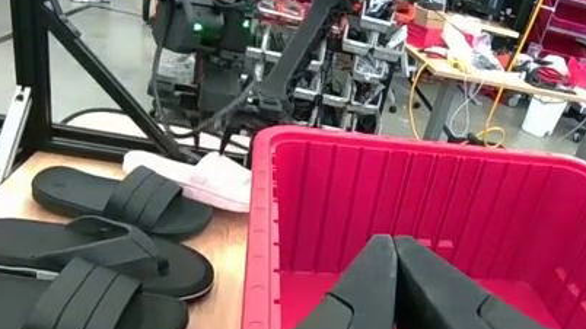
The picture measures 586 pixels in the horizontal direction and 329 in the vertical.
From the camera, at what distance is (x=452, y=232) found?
2.010 ft

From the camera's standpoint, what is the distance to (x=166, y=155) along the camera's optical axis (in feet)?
2.659

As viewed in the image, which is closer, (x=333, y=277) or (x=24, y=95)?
(x=333, y=277)

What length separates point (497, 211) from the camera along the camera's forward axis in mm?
603

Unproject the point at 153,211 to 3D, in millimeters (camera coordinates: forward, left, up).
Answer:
(641, 180, -63)

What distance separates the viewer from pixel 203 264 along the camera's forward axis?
1.953ft

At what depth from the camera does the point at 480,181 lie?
1.907ft

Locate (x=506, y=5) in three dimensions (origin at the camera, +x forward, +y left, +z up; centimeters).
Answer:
(371.8, -175.5, 131.2)

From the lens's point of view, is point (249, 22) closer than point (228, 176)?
Yes

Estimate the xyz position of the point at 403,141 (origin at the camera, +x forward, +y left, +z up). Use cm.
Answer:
(56.4, -13.5, 2.7)

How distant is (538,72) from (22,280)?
2629 mm

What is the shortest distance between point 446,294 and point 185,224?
615mm

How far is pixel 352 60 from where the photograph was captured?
7.554ft

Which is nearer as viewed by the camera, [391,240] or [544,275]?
[391,240]

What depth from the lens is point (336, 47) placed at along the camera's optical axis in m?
2.276

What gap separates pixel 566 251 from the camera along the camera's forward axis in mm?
582

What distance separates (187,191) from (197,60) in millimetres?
205

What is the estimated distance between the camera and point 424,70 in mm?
2408

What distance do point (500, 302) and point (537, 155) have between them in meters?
0.592

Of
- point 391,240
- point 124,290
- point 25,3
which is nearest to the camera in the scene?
point 391,240

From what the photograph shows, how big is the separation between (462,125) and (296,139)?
256.2 cm

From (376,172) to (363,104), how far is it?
186.5 centimetres

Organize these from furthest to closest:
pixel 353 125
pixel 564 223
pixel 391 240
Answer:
pixel 353 125, pixel 564 223, pixel 391 240
